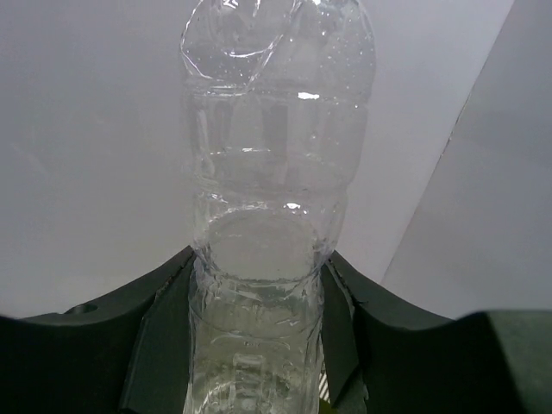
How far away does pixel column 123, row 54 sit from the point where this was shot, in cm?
42.7 centimeters.
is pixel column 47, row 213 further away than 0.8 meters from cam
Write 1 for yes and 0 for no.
0
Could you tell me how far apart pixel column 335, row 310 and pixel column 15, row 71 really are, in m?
My estimate is 0.509 meters.
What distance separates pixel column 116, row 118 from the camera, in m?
The depth is 0.457 meters.
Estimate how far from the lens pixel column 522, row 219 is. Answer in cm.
Somewhere near 42.7 centimeters.
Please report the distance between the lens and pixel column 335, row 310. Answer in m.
Its depth is about 0.093 meters.
